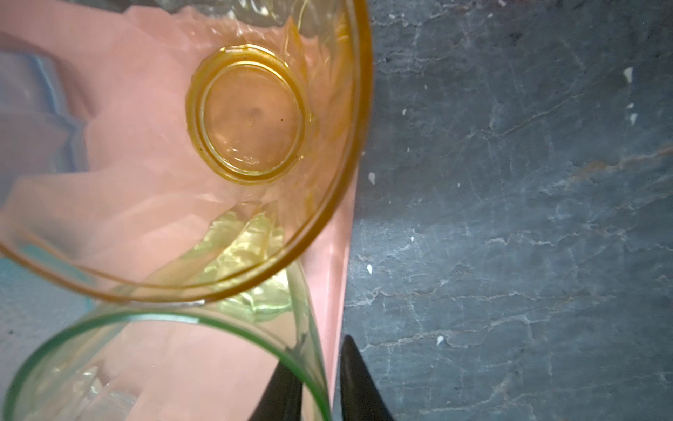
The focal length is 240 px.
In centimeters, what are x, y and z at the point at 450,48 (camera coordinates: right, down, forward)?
(6.9, -8.1, 12.5)

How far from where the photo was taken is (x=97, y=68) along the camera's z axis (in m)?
0.117

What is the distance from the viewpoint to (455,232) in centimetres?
15.3

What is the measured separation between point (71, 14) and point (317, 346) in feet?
0.694

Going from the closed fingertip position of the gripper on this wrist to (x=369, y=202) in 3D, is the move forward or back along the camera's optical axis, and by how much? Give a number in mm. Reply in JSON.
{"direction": "forward", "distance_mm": 51}

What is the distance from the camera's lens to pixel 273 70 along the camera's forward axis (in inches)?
4.75

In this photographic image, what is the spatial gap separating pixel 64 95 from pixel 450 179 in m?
0.214

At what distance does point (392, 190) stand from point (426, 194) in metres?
0.022

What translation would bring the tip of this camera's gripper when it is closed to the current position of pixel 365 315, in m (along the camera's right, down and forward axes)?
(0.032, 0.019, 0.073)

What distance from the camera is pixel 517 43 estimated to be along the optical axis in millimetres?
126

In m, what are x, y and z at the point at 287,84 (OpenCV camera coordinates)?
(-0.018, -0.062, 0.123)

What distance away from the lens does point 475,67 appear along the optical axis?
0.420 ft

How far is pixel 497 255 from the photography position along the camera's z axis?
0.521ft

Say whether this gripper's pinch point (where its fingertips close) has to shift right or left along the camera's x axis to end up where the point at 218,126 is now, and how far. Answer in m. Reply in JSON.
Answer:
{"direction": "left", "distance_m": 0.054}

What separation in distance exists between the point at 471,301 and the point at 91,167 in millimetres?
251

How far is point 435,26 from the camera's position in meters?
0.122

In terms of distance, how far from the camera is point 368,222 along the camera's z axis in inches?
5.86

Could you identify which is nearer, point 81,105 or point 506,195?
point 81,105

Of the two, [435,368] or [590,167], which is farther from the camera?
[435,368]

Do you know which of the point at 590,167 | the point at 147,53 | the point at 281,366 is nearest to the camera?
the point at 281,366

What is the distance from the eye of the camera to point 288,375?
2.74 inches

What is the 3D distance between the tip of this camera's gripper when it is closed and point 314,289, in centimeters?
6.0

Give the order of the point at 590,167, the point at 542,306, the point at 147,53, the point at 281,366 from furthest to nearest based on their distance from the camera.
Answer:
the point at 542,306, the point at 590,167, the point at 147,53, the point at 281,366

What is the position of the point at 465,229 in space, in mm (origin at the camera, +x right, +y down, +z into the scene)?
(94, 11, 153)

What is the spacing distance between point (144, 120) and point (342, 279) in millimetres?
137

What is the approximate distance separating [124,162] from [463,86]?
7.54 inches

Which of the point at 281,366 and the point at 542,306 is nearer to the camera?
the point at 281,366
